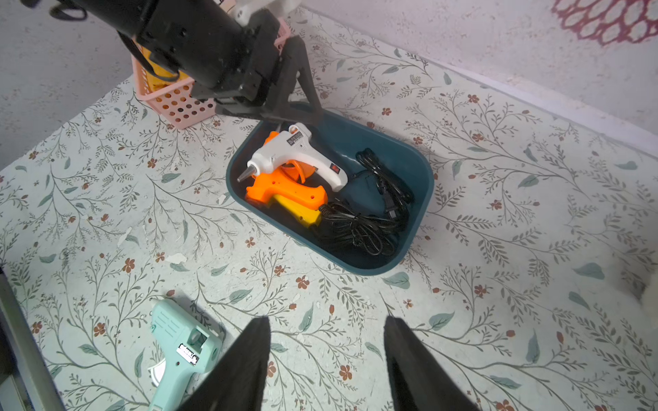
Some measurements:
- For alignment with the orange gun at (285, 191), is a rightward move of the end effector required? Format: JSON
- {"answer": false}
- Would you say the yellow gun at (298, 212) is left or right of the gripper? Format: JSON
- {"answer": "left"}
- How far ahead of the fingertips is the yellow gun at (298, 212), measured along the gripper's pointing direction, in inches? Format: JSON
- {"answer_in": 8.4}
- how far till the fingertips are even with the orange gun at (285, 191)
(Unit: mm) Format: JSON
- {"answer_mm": 223}
